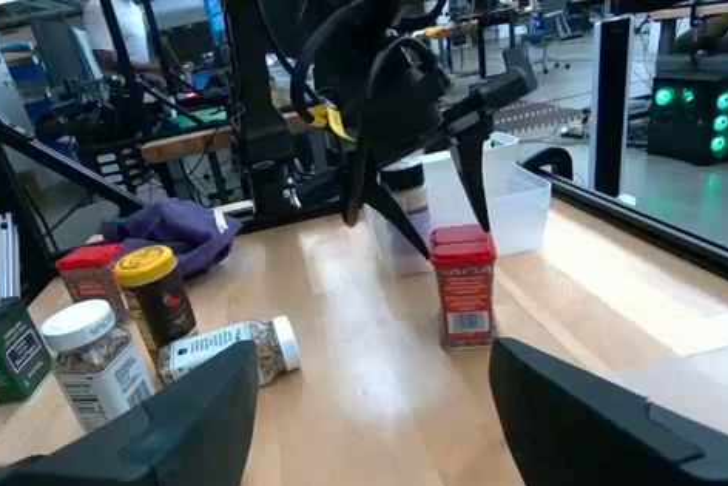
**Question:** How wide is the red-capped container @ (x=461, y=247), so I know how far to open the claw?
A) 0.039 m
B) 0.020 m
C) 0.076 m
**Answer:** A

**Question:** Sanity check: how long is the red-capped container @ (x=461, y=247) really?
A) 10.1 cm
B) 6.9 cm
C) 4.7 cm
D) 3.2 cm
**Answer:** A

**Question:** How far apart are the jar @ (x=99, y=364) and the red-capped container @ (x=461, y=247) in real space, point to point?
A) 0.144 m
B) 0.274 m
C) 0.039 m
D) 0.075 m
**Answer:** B

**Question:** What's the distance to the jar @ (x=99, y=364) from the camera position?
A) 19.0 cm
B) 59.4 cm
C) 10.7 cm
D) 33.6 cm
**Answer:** D

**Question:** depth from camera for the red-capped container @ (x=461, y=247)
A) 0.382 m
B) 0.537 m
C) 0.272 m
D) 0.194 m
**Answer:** A

